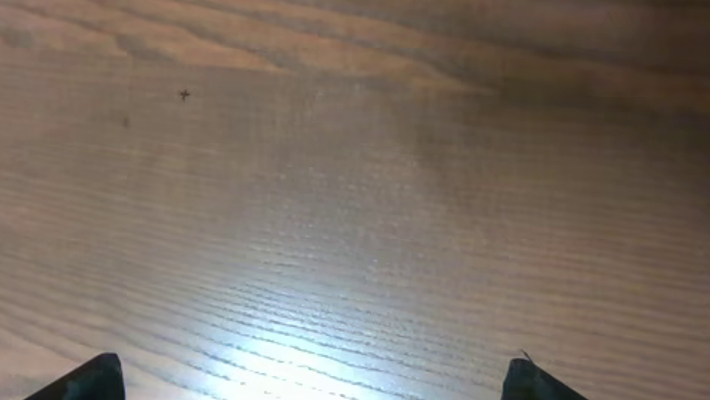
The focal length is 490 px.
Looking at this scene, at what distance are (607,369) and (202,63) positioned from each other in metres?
0.25

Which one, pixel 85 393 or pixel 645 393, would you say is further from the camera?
pixel 645 393

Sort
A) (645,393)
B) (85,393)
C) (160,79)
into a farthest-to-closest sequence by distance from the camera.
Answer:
(160,79), (645,393), (85,393)

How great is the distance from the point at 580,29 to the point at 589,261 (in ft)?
0.35

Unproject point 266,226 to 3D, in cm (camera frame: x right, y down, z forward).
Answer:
(-4.7, 1.4, 25.0)

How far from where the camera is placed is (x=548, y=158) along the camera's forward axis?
23.3 centimetres

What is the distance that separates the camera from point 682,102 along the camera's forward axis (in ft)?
0.74

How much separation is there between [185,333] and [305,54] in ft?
0.53

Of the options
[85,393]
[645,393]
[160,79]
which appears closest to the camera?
[85,393]

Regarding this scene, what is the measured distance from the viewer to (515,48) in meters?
0.24

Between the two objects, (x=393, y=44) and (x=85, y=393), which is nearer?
(x=85, y=393)

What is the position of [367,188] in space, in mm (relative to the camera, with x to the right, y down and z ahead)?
(6, -5, 244)

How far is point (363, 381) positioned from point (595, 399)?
106mm

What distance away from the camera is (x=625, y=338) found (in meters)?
0.23

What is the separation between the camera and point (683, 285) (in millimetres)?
223

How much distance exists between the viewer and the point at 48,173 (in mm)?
270

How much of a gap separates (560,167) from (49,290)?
11.13 inches

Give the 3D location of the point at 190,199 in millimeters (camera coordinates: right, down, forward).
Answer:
(-90, 0, 257)

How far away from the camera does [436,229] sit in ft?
0.78

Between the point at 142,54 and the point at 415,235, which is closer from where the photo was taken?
the point at 415,235

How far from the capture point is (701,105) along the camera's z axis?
0.23 metres

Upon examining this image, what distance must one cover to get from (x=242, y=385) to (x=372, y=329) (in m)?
0.08

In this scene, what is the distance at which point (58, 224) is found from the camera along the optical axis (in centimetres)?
26.7
